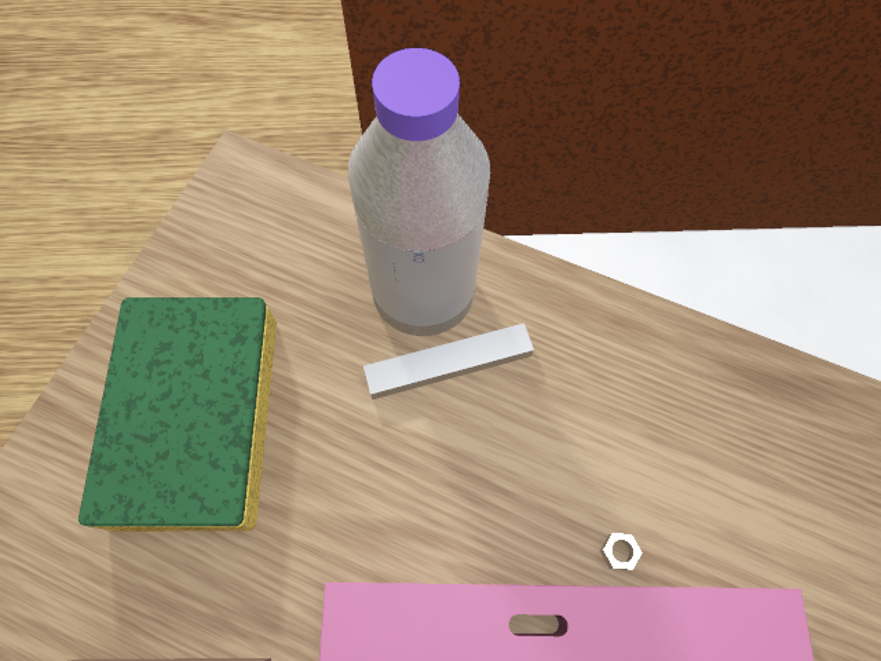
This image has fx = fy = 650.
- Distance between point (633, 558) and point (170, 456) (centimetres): 23
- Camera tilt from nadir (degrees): 22
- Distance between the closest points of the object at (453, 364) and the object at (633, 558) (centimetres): 10
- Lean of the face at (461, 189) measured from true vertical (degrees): 27
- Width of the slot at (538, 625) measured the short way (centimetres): 1
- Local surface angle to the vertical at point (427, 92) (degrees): 90
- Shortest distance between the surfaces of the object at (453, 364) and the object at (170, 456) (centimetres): 5
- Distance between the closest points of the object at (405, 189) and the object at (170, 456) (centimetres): 6
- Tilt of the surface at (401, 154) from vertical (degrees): 27
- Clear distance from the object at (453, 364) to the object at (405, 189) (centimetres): 1
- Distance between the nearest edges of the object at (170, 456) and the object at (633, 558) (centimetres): 17
